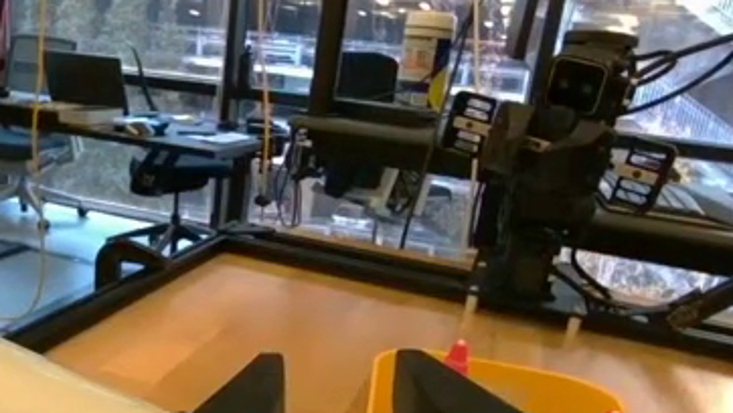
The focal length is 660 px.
- Depth reading at the spot at pixel <462, 288>, in cm?
- 74.9 cm
- I need to know: is the spot at pixel <549, 164> nearer the camera than the spot at pixel <258, 173> is? Yes or no?
- yes
- For the log: distance between the spot at pixel <296, 290> and the spot at pixel <549, 164>, in cm?
- 27.9 cm
- Tell me the distance between the camera and the spot at pixel <235, 363>. Give it in cm.
- 50.8 cm
- Distance of the spot at pixel <612, 138> from the lens, in cm?
- 57.0 cm
- From this vantage point, how far off is the spot at pixel <296, 290>, in cm?
- 69.7 cm
- Depth estimate for the spot at pixel <580, 357>, please. Give it in cm.
- 64.7 cm
